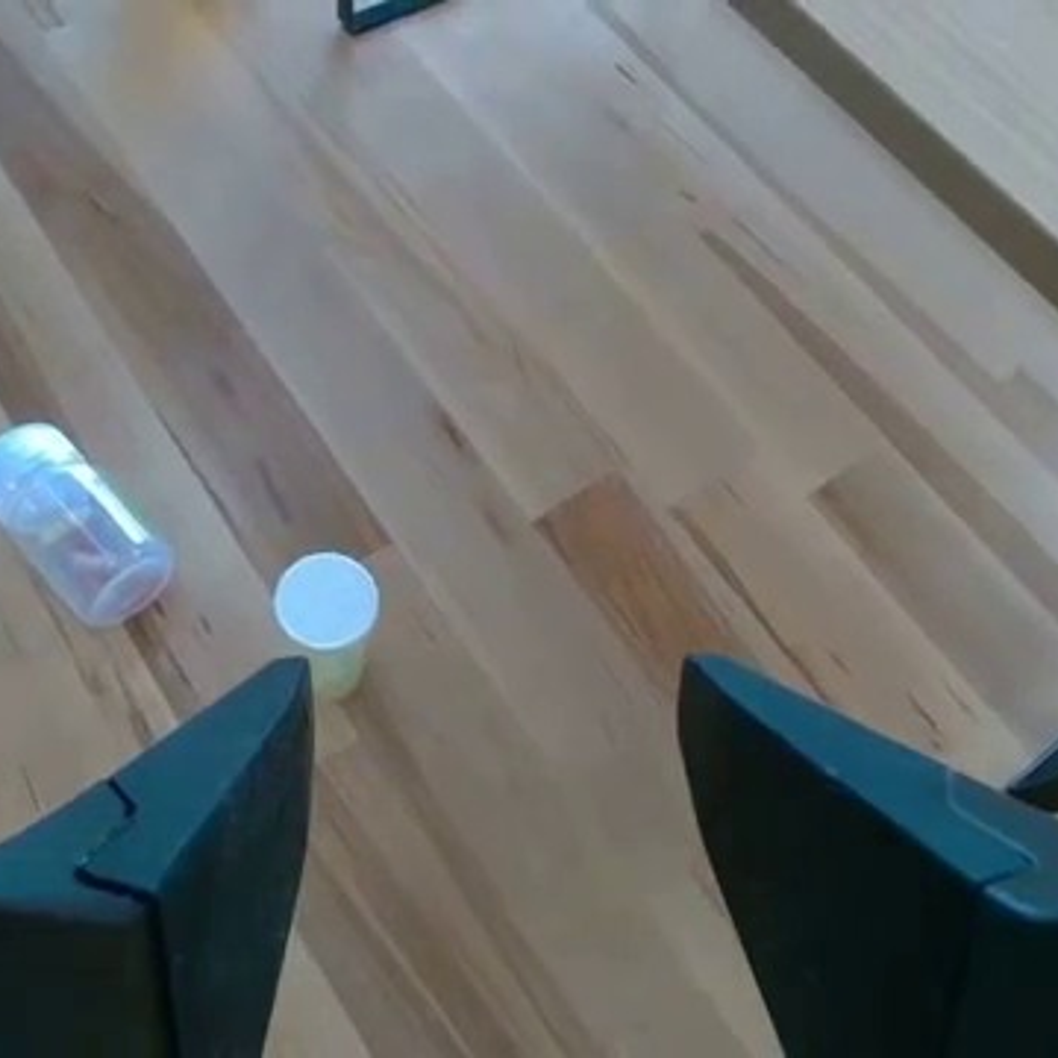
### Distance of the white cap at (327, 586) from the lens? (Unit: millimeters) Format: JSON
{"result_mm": 246}

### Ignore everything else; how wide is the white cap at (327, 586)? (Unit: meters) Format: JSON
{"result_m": 0.026}

